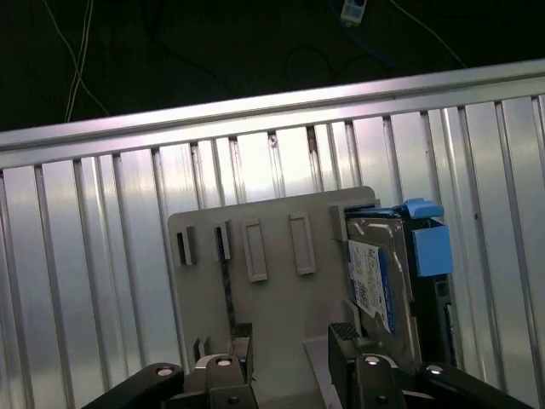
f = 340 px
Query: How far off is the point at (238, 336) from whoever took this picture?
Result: 0.138 m
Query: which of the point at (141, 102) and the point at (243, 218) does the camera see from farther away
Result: the point at (141, 102)
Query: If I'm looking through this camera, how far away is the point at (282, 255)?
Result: 0.333 m
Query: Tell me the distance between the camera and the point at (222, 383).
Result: 0.096 m
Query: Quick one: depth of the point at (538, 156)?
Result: 0.349 m
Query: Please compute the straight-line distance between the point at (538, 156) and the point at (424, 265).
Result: 0.270 m
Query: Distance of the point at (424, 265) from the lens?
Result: 0.184 m
